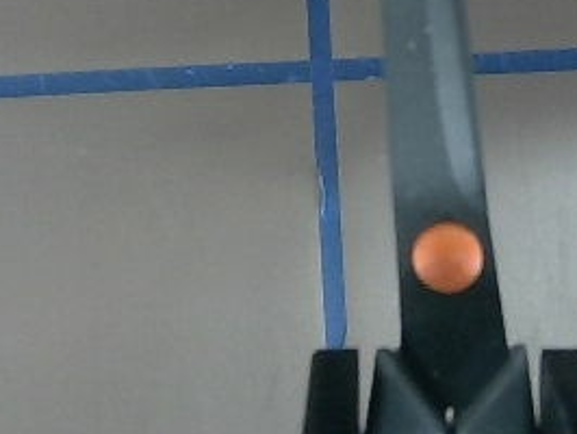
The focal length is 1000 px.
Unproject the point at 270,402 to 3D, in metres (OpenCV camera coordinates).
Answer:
(-0.008, 0.084, 0.469)

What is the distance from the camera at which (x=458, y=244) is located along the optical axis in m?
0.14

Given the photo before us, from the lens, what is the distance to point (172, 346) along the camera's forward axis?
465mm

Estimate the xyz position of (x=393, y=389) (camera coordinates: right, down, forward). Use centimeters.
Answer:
(1.5, 2.5, 14.7)

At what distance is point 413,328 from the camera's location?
0.15 metres

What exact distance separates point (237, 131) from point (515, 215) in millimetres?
130

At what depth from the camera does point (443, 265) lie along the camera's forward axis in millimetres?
143

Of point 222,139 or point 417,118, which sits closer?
point 417,118

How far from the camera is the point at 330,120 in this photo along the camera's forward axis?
1.452ft

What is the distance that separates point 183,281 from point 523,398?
0.32m

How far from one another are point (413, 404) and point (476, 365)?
0.01 metres

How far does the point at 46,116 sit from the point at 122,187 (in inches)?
1.78

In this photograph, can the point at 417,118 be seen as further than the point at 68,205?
No

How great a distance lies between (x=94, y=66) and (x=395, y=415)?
326mm

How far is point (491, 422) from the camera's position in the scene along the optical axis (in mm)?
145

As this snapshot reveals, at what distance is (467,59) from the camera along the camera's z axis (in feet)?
0.46

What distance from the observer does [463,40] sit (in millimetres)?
140

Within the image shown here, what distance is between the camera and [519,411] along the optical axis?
145mm

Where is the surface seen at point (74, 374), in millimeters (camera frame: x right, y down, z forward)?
(-95, 70, 469)
